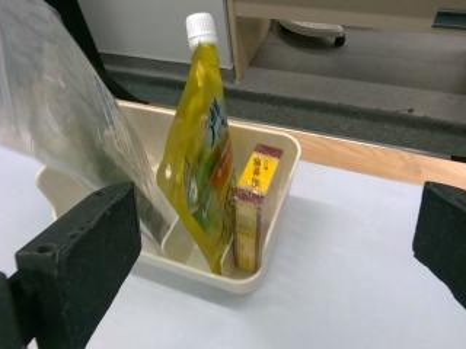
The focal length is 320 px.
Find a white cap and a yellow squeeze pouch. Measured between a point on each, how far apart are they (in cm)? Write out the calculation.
White cap: at (200, 22), depth ≈ 21.3 cm
Yellow squeeze pouch: at (195, 175), depth ≈ 20.2 cm
Gap across the image ≈ 10.4 cm
Depth gap = 21.3 - 20.2 = 1.1 cm
Distance = √(gap across the image² + depth gap²) = √(10.4² + 1.1²) = 10.5 cm
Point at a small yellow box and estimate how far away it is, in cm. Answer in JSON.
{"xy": [258, 183], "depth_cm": 23.0}
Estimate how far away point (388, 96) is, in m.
1.41
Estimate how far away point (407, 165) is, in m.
0.42
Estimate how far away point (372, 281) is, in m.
0.30
